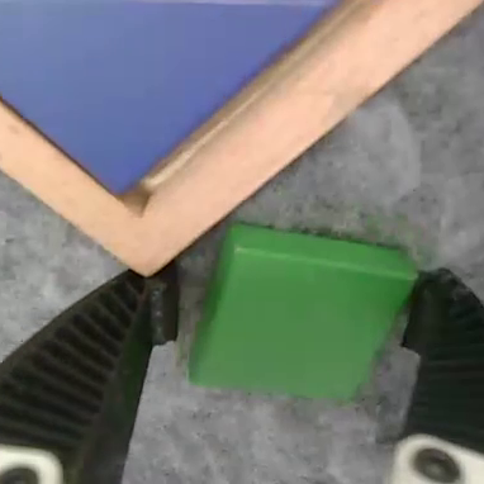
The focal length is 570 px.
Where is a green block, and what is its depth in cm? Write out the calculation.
Location: (302, 307)
Opposite edges: (205, 302), (389, 331)
Apparent size = √((389 − 205)² + (331 − 302)²) = 186 px
Real size ≈ 3.6 cm
Distance = focal length × real size ÷ apparent size = 570 × 3.6 ÷ 186 = 11.0 cm
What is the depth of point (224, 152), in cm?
9.4
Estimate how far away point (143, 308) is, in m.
0.105
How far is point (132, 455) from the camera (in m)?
0.143
